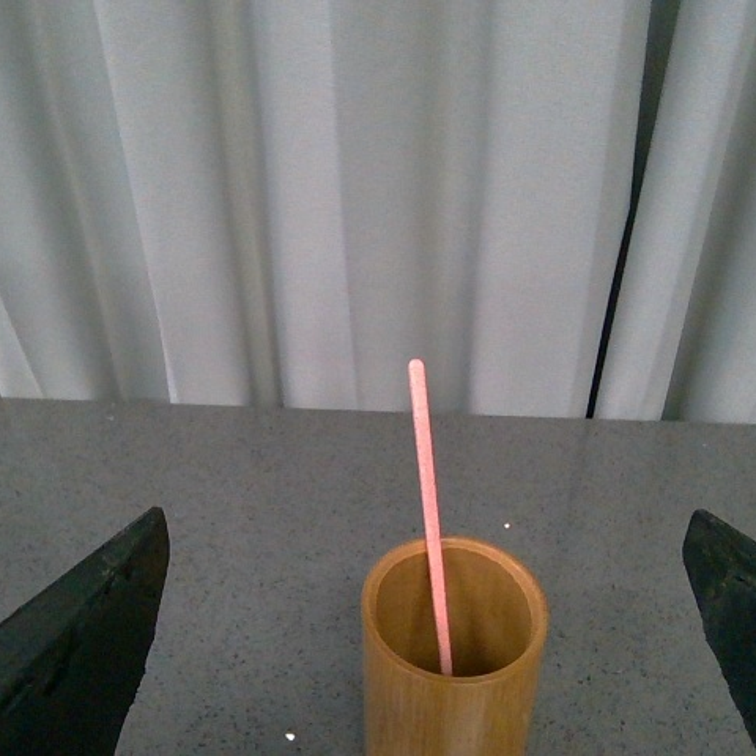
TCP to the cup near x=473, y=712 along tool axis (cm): 7.7
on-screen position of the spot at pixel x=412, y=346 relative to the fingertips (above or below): above
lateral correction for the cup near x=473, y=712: right
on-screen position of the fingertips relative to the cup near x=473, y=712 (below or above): above
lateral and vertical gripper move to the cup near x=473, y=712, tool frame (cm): right by 3.7, then down by 17.1
